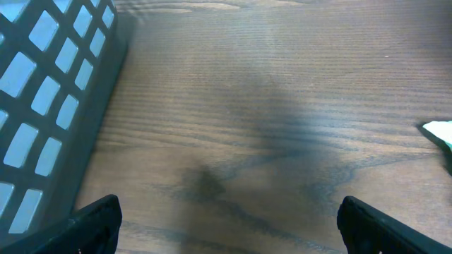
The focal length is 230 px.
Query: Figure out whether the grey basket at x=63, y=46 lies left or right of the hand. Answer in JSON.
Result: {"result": "left"}
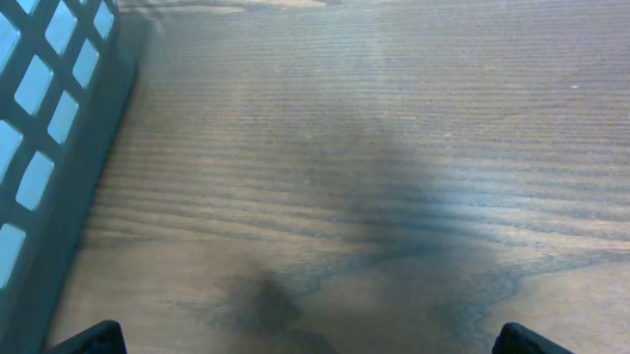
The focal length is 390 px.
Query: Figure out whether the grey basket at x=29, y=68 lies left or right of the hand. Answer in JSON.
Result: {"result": "left"}
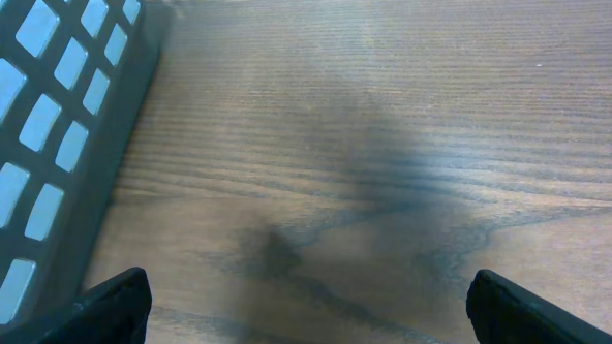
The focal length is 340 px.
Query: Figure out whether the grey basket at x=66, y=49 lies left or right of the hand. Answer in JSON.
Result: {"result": "left"}
